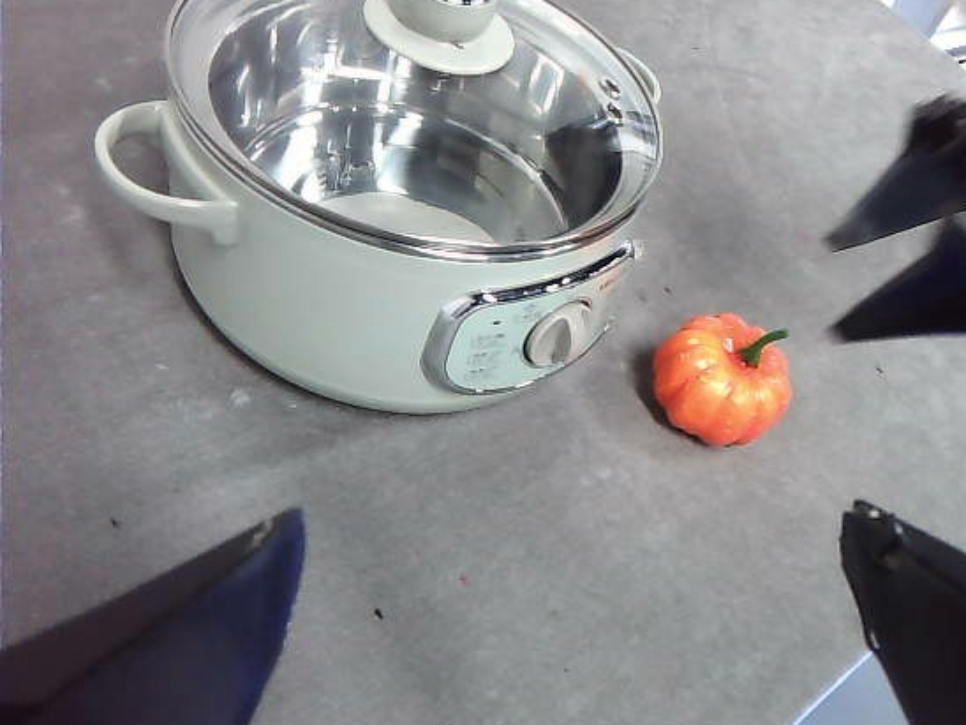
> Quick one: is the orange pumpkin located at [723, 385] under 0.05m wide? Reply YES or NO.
NO.
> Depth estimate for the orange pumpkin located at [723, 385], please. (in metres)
0.462m.
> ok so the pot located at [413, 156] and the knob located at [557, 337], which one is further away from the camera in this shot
The pot.
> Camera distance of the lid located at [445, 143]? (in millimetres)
490mm.
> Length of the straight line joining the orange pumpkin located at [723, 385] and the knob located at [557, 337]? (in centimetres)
11.1cm.
